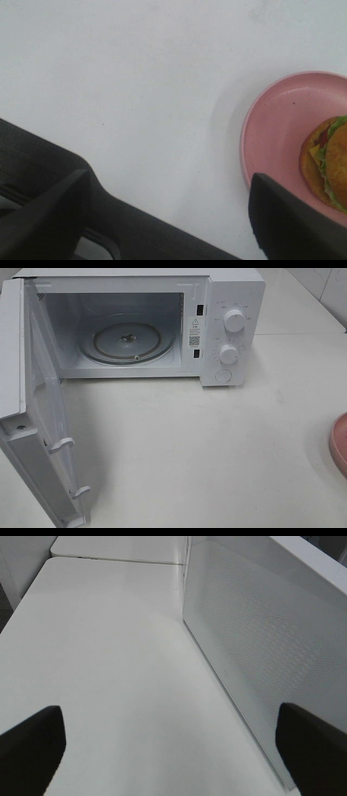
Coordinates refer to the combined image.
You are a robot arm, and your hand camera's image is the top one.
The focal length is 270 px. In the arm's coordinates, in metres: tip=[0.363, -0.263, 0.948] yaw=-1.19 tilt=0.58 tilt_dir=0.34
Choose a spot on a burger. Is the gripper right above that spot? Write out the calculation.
Burger: at (331, 165)
Spot straight below the gripper: (163, 182)
Gap right in the image: about 0.157 m
Gap up in the image: about 0.019 m
Image right, in the arm's axes = (cos(yaw), sin(yaw)) = (cos(-1.19), sin(-1.19)) = (0.372, -0.928)
Image up, in the arm's axes = (-sin(yaw), cos(yaw)) = (0.928, 0.372)
Move = gap right * image right + gap up * image up = 0.157 * (0.372, -0.928) + 0.019 * (0.928, 0.372) = (0.076, -0.139) m
Target = tip + move = (0.363, -0.263) + (0.076, -0.139) = (0.439, -0.402) m
Length of the move = sqrt(0.076^2 + (-0.139)^2) = 0.158 m
Lined up (within 0.02 m)? 0.158 >= 0.02, so no
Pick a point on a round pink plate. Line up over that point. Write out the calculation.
Round pink plate: at (271, 124)
Spot straight below the gripper: (163, 182)
Gap right in the image: about 0.131 m
Gap up in the image: about 0.071 m
Image right, in the arm's axes = (cos(yaw), sin(yaw)) = (cos(-1.19), sin(-1.19)) = (0.372, -0.928)
Image up, in the arm's axes = (-sin(yaw), cos(yaw)) = (0.928, 0.372)
Move = gap right * image right + gap up * image up = 0.131 * (0.372, -0.928) + 0.071 * (0.928, 0.372) = (0.115, -0.095) m
Target = tip + move = (0.363, -0.263) + (0.115, -0.095) = (0.478, -0.358) m
Length of the move = sqrt(0.115^2 + (-0.095)^2) = 0.149 m
Lined up to begin with (within 0.02 m)? 0.149 >= 0.02, so no
